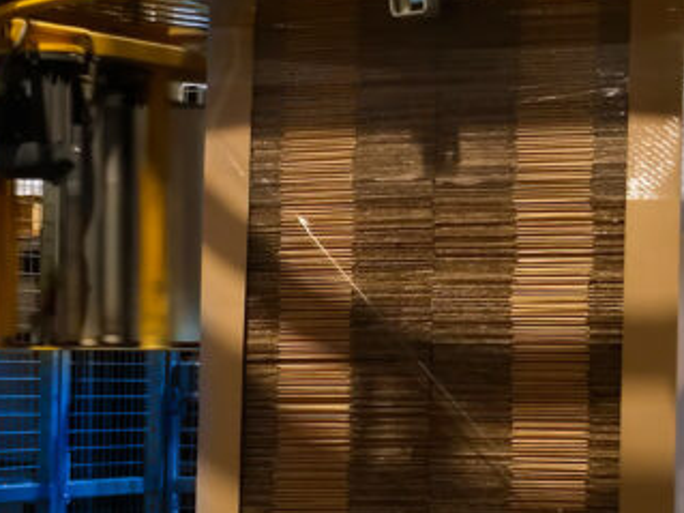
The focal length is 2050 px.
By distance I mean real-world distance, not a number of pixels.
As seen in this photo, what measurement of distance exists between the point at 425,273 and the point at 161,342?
7.14 ft

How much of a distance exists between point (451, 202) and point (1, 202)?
8.29ft

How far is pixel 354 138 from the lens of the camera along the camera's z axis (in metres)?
7.17

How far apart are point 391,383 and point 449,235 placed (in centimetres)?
56

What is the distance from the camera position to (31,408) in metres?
9.90

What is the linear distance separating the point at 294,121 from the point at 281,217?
1.13 ft

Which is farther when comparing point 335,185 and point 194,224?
point 194,224

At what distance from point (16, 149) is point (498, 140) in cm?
239

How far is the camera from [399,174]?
708 centimetres

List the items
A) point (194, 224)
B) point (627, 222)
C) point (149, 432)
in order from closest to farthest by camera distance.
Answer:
point (627, 222)
point (194, 224)
point (149, 432)

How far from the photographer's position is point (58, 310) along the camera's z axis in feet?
28.3

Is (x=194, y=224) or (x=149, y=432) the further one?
(x=149, y=432)

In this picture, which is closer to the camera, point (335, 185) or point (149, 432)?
point (335, 185)

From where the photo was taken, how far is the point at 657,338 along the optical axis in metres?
6.67

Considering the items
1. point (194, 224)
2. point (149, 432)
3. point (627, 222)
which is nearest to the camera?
point (627, 222)

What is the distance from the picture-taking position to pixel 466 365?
6987mm

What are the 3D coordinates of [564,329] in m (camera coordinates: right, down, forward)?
(0.75, 0.24, 6.84)

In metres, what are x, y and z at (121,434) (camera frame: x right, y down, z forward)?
(-1.12, 0.91, 10.46)

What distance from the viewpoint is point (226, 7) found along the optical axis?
7358 millimetres

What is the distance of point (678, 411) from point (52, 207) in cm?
306

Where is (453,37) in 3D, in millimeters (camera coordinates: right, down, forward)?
(386, -755, 7071)

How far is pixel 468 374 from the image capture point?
22.9ft

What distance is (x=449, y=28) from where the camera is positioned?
708 centimetres
